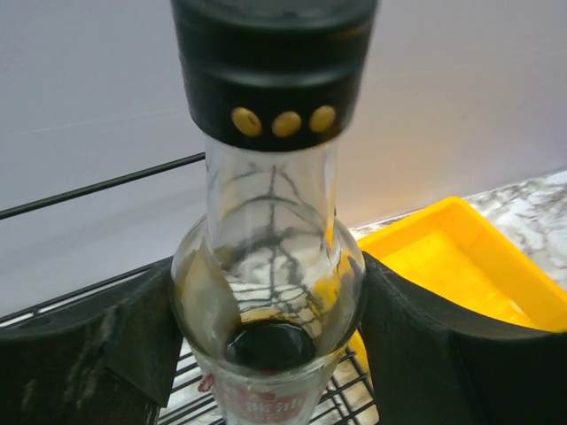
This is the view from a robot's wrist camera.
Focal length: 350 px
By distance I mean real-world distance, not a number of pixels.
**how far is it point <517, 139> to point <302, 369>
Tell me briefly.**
Roughly 526 mm in a straight line.

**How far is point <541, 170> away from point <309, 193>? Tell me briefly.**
Just about 672 mm.

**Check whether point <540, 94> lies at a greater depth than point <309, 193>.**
Yes.

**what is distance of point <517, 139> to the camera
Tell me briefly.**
Close to 488 mm.

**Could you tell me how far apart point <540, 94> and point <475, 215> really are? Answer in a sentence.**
I'd say 166 mm.

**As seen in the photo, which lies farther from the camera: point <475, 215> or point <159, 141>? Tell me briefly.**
Probably point <475, 215>.

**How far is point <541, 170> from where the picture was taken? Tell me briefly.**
Roughly 590 mm from the viewpoint.

